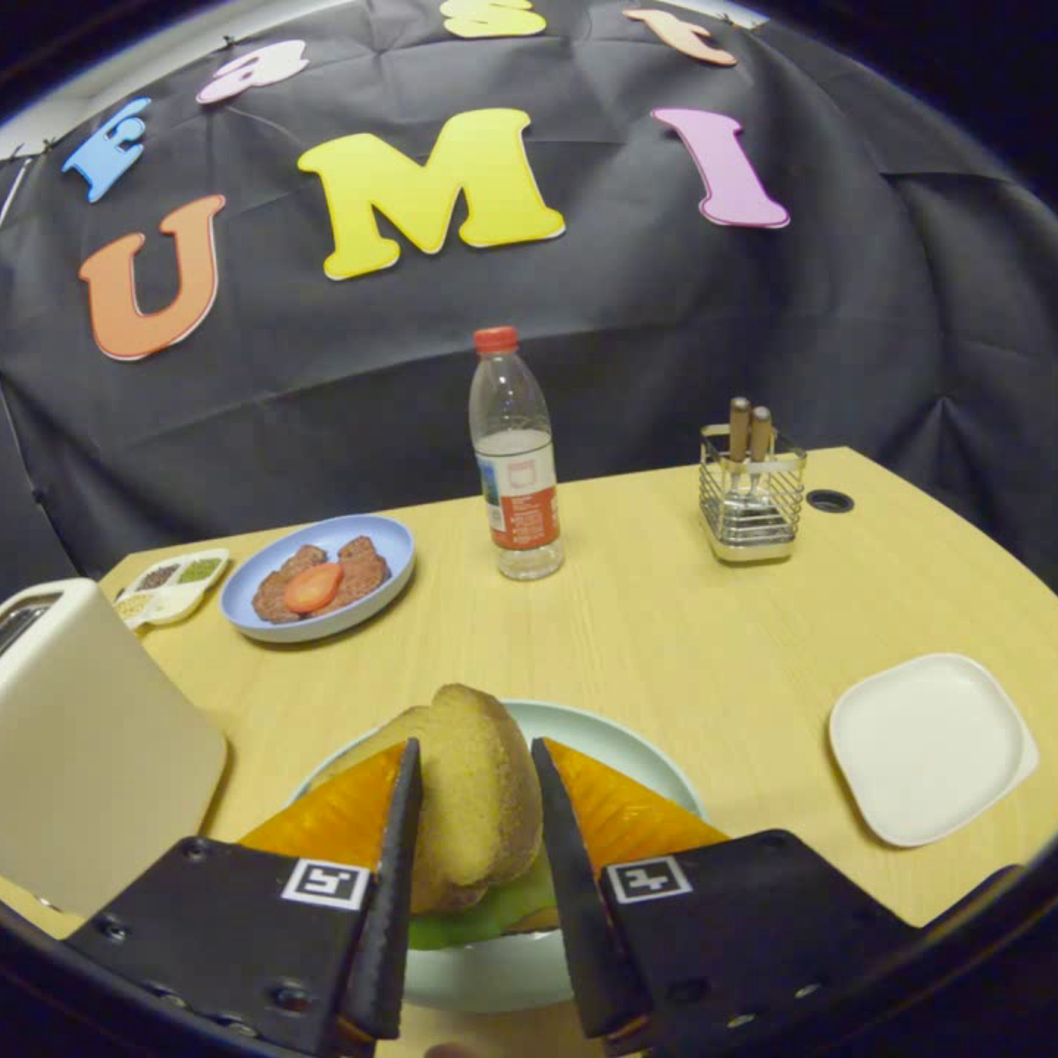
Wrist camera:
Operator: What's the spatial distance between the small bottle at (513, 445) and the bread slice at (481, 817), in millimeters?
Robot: 299 millimeters
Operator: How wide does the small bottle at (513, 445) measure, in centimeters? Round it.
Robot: 6 centimeters
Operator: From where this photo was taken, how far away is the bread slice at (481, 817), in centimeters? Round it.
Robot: 10 centimeters
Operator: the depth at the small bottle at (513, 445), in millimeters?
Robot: 352 millimeters
